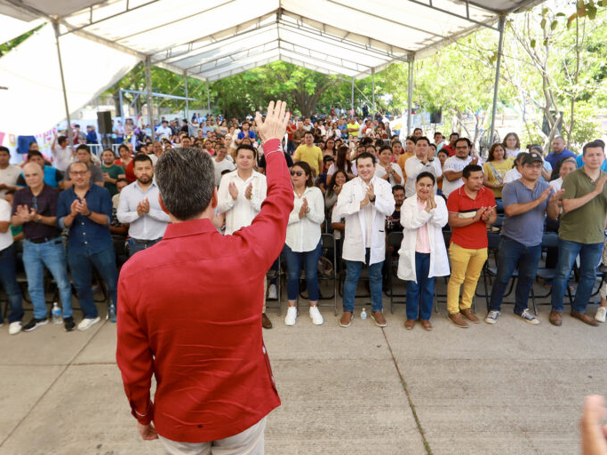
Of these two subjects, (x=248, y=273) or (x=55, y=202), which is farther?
(x=55, y=202)

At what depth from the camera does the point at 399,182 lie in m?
6.79

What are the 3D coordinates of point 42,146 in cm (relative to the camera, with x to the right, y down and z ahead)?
(-950, -296, 1591)

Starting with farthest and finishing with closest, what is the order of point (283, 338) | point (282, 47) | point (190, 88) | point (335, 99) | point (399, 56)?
point (335, 99) > point (190, 88) > point (282, 47) > point (399, 56) > point (283, 338)

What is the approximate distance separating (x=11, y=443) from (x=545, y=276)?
545cm

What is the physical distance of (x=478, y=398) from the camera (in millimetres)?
3552

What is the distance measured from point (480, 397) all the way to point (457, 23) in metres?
7.38

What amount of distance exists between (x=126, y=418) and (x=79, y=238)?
7.17ft

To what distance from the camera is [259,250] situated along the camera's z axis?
1528 millimetres

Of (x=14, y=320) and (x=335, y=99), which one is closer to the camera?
(x=14, y=320)

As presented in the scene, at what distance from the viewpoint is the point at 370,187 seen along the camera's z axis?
465cm

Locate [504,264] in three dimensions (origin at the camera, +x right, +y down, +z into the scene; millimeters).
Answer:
(2290, 420, 4948)

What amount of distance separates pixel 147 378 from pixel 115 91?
28.0 m

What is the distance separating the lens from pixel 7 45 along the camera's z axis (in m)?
19.5

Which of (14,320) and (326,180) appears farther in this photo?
(326,180)

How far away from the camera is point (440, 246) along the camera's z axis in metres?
4.77

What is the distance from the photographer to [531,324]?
4.95 metres

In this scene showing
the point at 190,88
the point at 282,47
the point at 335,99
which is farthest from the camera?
the point at 335,99

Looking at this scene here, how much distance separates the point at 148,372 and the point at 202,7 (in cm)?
983

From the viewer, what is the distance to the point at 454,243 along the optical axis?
16.1 feet

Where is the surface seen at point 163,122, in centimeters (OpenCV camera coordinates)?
(-654, -494, 2049)

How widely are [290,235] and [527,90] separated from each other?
11.2 meters

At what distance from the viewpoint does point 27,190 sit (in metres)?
4.76
